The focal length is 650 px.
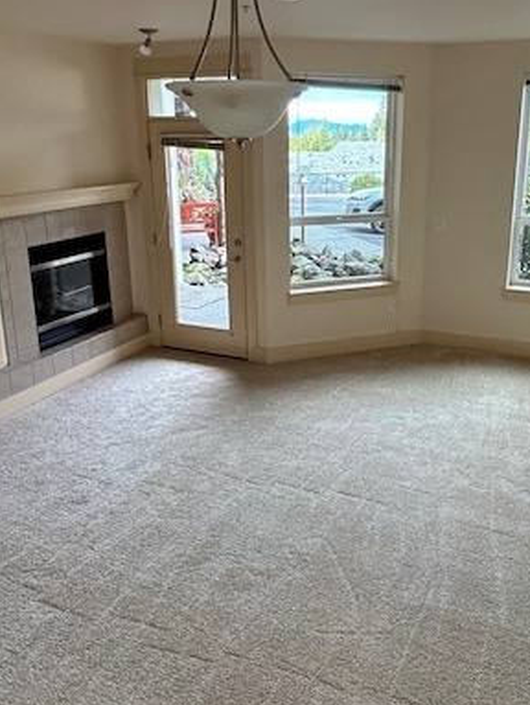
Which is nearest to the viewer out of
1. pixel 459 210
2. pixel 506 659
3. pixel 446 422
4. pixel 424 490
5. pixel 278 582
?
pixel 506 659

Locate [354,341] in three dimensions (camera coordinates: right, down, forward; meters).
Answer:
(0.74, -0.11, 5.25)

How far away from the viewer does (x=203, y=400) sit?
450cm

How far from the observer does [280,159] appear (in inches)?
183

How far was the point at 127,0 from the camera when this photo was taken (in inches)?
123

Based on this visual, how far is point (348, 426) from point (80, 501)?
1612 mm

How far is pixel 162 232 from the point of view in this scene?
5214 millimetres

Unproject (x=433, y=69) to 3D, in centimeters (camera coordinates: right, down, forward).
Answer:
(128, -214, 465)

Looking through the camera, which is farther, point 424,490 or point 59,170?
point 59,170

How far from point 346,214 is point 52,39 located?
2.41m

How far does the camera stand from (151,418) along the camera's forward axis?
4255mm

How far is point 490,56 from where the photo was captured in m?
4.45

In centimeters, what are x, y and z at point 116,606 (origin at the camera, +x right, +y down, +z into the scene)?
(-56, 96, 263)

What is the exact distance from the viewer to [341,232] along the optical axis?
199 inches

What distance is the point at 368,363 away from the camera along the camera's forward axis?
5019 mm

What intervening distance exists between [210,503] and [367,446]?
102cm

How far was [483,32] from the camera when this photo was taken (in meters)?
3.95

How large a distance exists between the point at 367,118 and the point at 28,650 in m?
4.01

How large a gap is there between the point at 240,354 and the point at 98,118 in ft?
6.85

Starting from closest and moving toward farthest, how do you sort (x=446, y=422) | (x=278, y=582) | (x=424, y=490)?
(x=278, y=582) < (x=424, y=490) < (x=446, y=422)

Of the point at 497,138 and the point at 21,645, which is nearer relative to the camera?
the point at 21,645

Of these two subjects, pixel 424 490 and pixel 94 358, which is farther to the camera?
pixel 94 358

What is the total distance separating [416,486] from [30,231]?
118 inches
